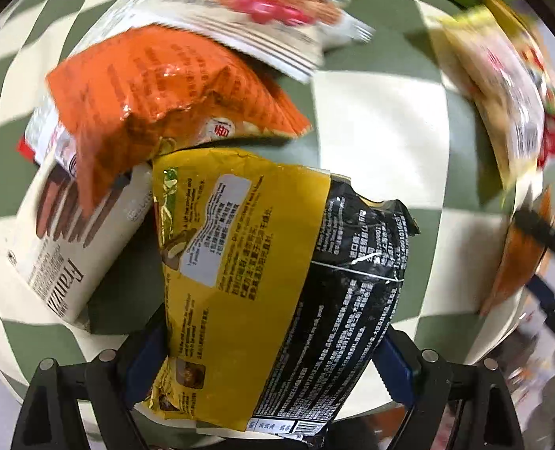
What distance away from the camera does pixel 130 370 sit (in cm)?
5.7

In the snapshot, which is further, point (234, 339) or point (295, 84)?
point (295, 84)

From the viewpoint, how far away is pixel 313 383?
0.08 m

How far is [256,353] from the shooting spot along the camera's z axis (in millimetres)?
80

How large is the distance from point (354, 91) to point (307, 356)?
166 mm

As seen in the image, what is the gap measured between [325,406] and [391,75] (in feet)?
0.74

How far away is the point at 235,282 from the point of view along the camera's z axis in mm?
78

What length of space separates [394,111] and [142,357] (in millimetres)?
209

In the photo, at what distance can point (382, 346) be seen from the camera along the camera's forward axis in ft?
0.28

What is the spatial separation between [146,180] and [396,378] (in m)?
0.14

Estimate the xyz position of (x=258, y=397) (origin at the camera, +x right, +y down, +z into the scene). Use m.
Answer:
(-0.008, 0.073, 0.084)

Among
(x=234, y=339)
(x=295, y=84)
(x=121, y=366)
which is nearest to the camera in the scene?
(x=121, y=366)

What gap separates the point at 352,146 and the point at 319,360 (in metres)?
0.13

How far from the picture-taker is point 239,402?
8.4 centimetres

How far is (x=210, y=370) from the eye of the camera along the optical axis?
0.08 metres

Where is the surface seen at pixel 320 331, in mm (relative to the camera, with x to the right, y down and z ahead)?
(15, 37, 78)

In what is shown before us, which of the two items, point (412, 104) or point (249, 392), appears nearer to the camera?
point (249, 392)

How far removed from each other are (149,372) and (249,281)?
5.3 centimetres

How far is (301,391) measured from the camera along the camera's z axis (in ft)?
0.28

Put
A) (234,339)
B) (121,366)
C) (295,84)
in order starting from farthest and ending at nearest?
(295,84)
(234,339)
(121,366)

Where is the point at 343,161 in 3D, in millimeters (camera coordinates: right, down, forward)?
(42, -41, 149)

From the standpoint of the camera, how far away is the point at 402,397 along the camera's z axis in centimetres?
6.0

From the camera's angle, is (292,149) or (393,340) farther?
(292,149)
